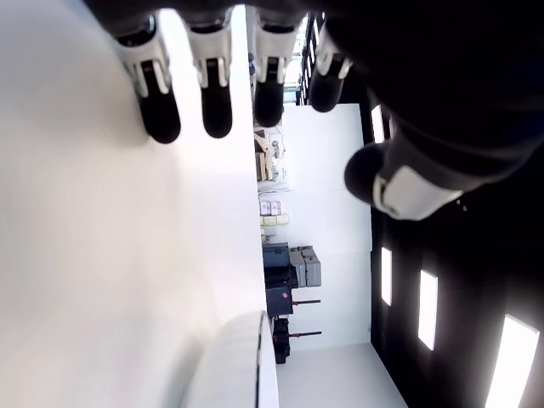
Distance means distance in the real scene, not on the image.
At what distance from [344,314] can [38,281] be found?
4.443 m

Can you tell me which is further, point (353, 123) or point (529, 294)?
point (353, 123)

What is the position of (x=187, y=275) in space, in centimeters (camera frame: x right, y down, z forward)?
(-3.6, 3.0, 14.9)

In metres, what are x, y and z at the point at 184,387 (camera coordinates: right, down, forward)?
(-0.033, 0.070, 0.120)

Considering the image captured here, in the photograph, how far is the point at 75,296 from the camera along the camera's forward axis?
6.4cm

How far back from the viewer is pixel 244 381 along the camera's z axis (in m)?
0.093

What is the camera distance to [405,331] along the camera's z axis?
3.342 meters

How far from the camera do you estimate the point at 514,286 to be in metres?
1.957

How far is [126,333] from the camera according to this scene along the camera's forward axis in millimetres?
84

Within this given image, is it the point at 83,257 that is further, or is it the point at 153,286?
the point at 153,286

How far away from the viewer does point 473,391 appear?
2164 mm

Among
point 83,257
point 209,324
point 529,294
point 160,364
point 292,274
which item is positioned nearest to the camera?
point 83,257

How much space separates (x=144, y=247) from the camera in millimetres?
105

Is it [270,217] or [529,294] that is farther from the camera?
[270,217]

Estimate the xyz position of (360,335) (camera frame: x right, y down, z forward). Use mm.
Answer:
(1151, 1649, 4190)

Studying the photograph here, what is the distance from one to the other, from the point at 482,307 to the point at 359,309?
2.049 m

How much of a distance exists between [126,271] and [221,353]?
43 millimetres

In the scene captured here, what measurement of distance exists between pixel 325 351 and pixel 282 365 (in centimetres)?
56.1

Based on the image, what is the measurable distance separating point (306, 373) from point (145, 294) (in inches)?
160.75

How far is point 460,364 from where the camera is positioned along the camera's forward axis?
2412mm

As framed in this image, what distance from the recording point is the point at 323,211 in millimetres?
4170

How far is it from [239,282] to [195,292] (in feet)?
0.529

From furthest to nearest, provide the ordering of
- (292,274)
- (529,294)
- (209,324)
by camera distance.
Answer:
(292,274) → (529,294) → (209,324)
